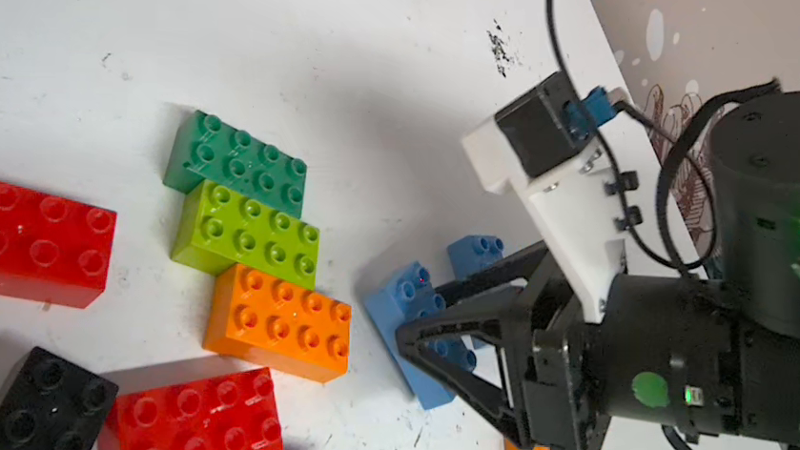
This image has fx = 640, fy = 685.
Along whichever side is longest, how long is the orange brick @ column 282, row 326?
2.5 in.
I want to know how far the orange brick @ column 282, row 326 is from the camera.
11.1 in.
